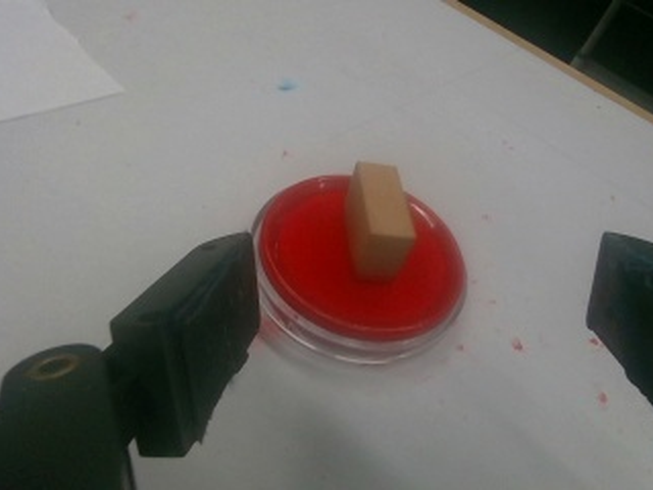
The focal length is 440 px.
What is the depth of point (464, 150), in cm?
25.7
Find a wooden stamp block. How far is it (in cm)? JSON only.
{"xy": [380, 217], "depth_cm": 13.7}
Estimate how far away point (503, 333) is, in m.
0.17
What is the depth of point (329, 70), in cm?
27.1
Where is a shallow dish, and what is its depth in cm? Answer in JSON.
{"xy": [360, 276], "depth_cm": 14.7}
